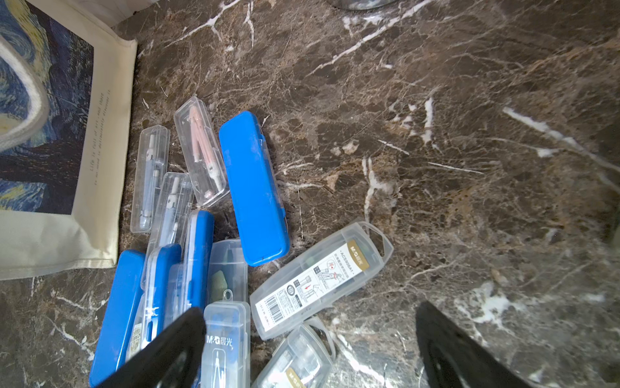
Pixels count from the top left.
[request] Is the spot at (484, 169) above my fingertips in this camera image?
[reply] yes
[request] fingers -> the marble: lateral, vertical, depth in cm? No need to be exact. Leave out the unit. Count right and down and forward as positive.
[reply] [11, -6, 14]
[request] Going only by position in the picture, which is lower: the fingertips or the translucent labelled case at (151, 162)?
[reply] the fingertips
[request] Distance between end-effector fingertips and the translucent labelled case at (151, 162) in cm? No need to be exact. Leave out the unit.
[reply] 31
